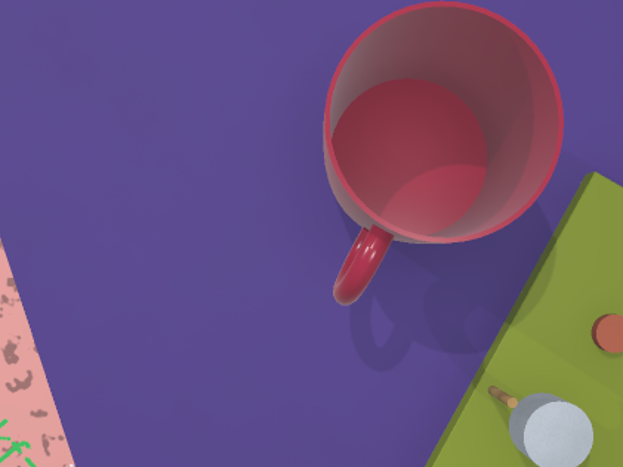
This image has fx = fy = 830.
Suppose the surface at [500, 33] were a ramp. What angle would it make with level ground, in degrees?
89
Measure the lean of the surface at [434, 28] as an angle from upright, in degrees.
1
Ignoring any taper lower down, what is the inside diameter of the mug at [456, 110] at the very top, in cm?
8.4
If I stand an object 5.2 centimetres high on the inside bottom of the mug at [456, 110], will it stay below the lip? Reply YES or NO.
YES
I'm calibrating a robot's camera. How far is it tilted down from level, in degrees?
87
